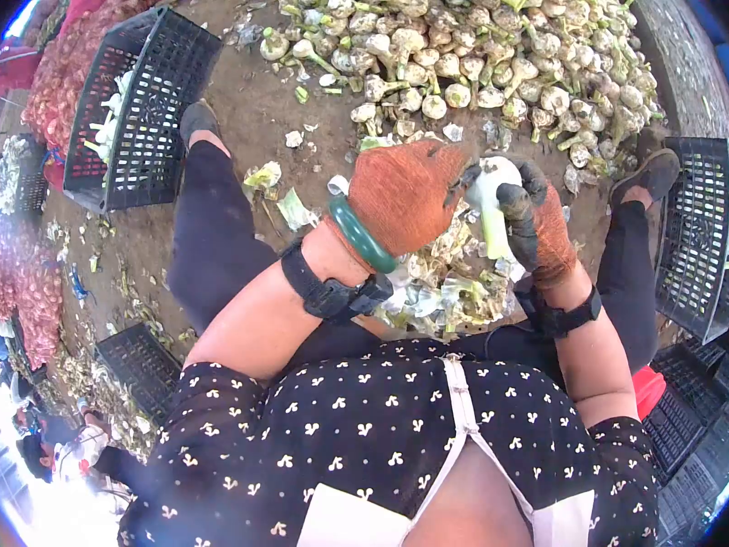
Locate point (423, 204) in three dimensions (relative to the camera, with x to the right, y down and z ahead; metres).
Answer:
(0.038, -0.044, 0.172)

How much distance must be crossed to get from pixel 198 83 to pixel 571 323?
2.629 feet

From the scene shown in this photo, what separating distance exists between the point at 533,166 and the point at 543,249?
0.08 metres

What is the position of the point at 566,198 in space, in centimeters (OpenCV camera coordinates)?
(44.7, -16.5, 48.6)

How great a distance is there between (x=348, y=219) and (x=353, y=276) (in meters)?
0.04

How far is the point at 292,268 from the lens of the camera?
0.21m

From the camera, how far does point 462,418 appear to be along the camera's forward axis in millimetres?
163

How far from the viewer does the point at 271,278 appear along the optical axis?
0.22m

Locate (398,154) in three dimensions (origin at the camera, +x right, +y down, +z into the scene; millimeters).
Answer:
(22, -78, 171)

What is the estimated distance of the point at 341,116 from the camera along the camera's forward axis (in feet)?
1.64

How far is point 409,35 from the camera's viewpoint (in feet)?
1.13

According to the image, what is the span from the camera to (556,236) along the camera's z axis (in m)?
0.21

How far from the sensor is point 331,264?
20.2 centimetres

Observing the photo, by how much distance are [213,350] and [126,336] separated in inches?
28.01

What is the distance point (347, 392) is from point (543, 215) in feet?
0.70

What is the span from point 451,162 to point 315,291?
0.446 ft

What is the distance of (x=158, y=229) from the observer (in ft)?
1.94

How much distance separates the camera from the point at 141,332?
0.65m
